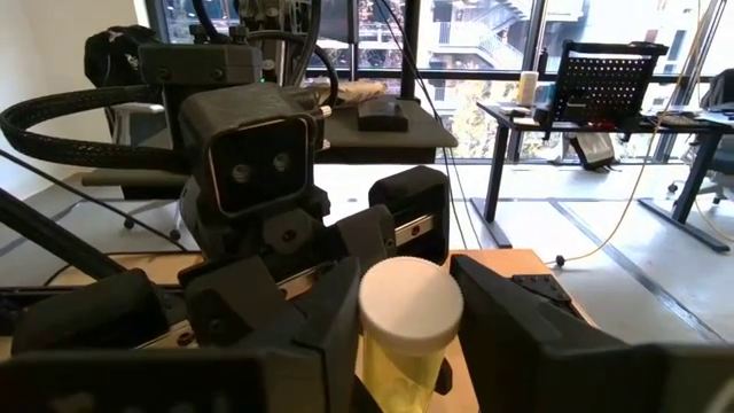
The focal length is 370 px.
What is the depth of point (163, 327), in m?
0.129
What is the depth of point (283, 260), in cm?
16.5
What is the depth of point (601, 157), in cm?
337.4
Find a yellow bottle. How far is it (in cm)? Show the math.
Pixel: (411, 302)
Opposite edges: (364, 334), (454, 334)
Span in the image = 454 - 364 = 90 px
Physical span: about 2.1 cm
Depth = focal length * physical span / span in the image = 370 * 2.1 / 90 = 8.6 cm
